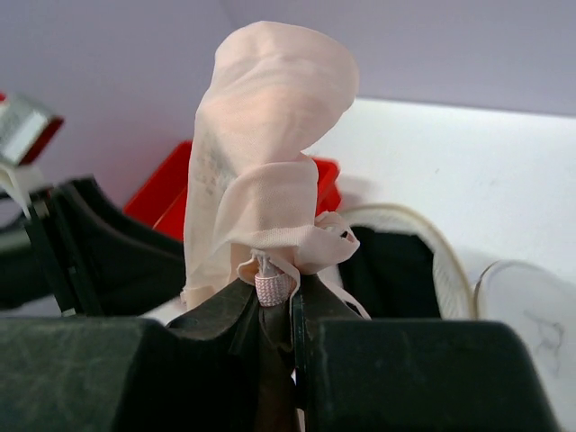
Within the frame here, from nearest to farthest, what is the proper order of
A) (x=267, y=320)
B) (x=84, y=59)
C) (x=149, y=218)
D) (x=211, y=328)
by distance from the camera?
1. (x=211, y=328)
2. (x=267, y=320)
3. (x=84, y=59)
4. (x=149, y=218)

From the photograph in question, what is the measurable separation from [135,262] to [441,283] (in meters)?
0.255

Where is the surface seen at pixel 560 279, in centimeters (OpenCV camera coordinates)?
(29.2, 7.2, 38.6)

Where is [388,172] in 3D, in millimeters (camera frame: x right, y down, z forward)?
(154, -69, 588)

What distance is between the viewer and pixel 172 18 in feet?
2.384

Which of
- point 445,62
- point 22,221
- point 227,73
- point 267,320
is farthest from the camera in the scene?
point 445,62

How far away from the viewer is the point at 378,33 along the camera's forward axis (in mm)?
594

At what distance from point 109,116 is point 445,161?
62.7cm

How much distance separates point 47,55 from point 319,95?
2.241 ft

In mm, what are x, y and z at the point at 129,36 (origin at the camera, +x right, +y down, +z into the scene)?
(-322, -344, 678)

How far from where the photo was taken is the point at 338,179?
627 mm

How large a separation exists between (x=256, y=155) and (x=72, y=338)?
77 mm

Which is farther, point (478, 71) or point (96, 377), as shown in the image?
point (478, 71)

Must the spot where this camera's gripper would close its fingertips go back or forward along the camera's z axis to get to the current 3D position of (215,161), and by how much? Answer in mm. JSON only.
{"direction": "back", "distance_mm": 34}

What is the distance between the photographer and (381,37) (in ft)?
1.961

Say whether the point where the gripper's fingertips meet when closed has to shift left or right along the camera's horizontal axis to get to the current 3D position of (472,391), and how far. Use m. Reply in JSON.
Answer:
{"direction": "right", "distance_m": 0.020}

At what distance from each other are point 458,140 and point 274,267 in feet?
1.815

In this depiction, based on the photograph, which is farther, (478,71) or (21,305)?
(478,71)

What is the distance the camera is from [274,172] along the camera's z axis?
0.334 feet

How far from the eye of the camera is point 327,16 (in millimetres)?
633

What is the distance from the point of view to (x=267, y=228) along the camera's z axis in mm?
100

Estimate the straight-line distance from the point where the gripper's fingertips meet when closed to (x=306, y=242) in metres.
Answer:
0.052

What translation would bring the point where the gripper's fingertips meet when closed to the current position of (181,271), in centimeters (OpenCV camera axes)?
(-7.9, 2.4, 11.1)

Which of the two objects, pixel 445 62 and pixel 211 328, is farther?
pixel 445 62

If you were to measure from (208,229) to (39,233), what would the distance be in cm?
15.2

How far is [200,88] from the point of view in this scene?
0.815 metres

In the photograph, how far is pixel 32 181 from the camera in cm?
22.9
